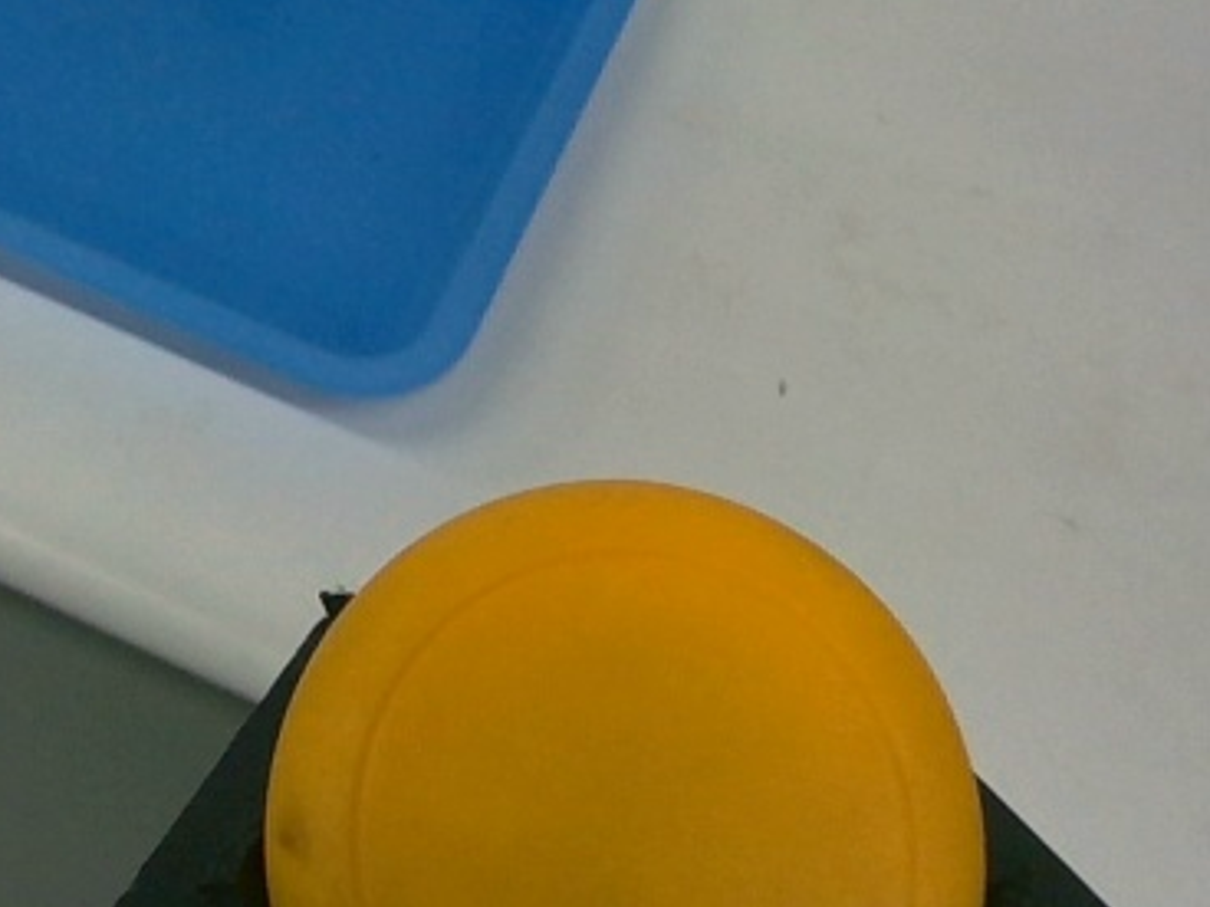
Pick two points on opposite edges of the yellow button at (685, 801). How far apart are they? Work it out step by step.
Physical span ≈ 3.8 cm
Edges: (267, 801), (974, 801)
Span in the image = 974 - 267 = 707 px
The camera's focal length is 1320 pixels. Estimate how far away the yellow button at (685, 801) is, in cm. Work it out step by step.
Depth = focal length · physical span / span in the image = 1320 · 3.8 / 707 = 7.1 cm
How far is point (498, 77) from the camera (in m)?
0.471
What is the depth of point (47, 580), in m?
0.347
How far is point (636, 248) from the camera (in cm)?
44.2
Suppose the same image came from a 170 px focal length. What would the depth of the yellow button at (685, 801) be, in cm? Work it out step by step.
Depth = focal length · physical span / span in the image = 170 · 3.8 / 707 = 0.9 cm
